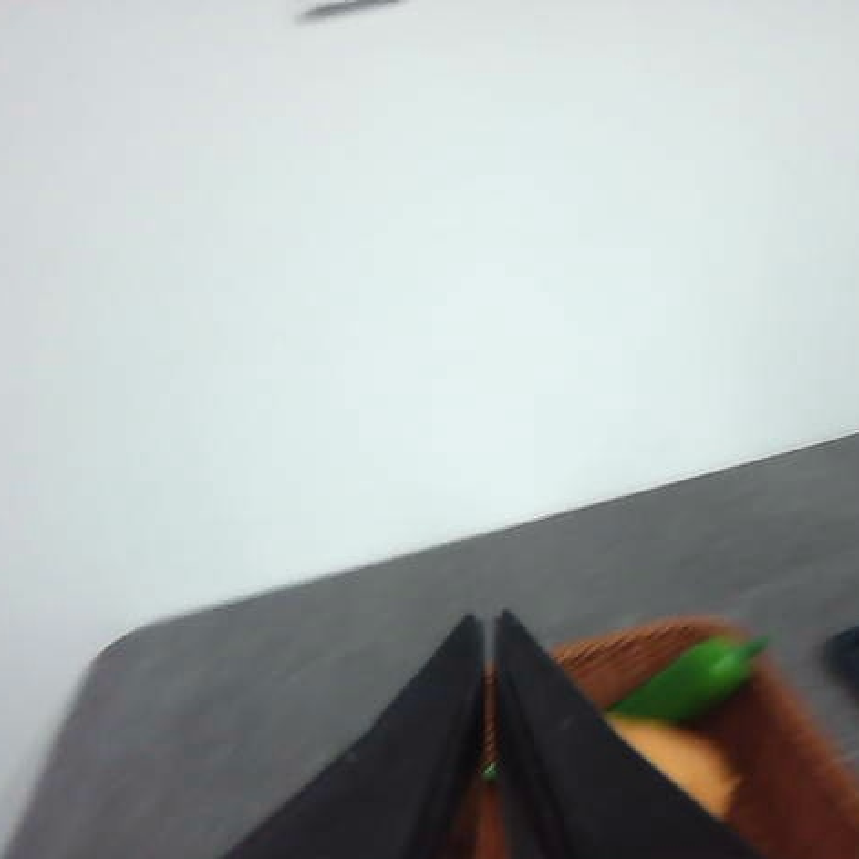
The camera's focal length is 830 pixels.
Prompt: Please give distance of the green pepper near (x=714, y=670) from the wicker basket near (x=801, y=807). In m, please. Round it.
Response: 0.08 metres

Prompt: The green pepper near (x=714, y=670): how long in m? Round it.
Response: 0.07 metres

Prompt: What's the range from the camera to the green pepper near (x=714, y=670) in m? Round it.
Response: 0.44 metres

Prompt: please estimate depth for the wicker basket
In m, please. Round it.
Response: 0.38 metres

